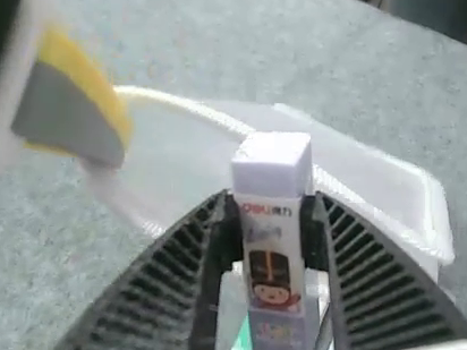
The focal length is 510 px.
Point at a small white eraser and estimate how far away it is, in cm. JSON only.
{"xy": [273, 161], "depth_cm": 12.8}
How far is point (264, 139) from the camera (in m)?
0.139
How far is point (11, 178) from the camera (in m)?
0.405
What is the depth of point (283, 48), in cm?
53.2
